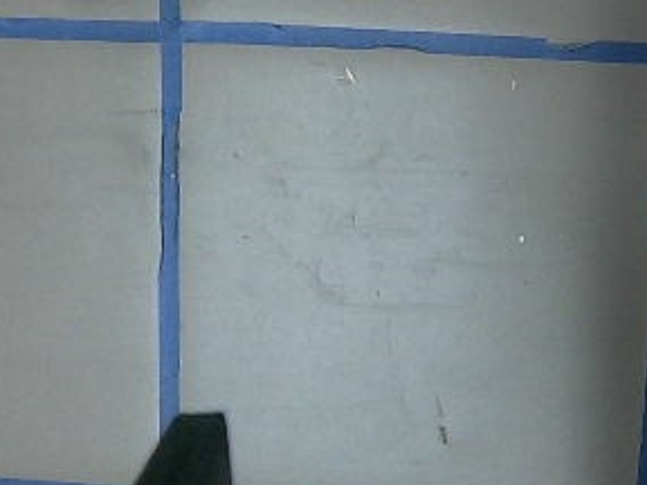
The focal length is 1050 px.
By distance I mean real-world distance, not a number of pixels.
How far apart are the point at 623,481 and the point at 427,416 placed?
10.2 centimetres

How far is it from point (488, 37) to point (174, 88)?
0.489 feet

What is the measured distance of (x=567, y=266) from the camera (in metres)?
0.49

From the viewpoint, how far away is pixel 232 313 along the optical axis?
52.5cm

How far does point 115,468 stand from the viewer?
556 millimetres

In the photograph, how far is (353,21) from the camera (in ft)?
1.57

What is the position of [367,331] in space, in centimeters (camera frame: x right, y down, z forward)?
(2.2, 4.3, 51.5)

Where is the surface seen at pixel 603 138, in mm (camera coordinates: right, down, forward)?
(129, -48, 472)

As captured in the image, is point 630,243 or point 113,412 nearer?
point 630,243

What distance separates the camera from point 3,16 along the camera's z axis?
1.667 feet

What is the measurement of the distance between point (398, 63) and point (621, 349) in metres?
0.17

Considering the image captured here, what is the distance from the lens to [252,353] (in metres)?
0.53

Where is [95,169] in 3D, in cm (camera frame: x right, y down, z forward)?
(-10.7, -3.5, 51.9)

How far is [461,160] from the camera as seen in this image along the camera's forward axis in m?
0.49

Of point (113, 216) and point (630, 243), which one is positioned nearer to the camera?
point (630, 243)

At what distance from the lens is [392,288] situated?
0.51m

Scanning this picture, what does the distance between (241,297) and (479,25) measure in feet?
0.57

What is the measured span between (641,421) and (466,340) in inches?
3.71

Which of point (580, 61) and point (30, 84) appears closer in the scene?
point (580, 61)

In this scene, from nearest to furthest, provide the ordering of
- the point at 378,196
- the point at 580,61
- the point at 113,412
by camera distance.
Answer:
the point at 580,61
the point at 378,196
the point at 113,412

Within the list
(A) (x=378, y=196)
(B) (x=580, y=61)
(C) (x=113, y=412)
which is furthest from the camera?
(C) (x=113, y=412)

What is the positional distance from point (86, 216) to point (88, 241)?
0.01 meters

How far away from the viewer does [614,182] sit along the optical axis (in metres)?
0.48
